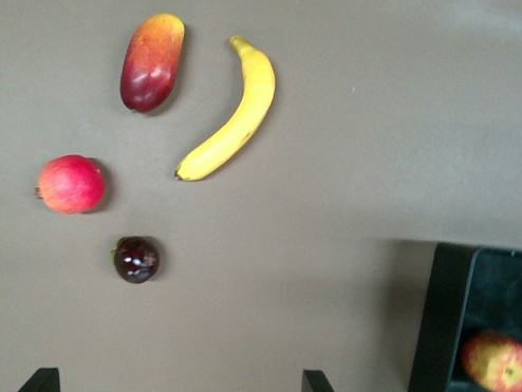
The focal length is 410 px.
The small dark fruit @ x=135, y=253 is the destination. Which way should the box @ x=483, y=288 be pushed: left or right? Left
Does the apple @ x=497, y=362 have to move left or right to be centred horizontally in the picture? Left
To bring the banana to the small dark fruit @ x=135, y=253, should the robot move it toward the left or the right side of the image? Left
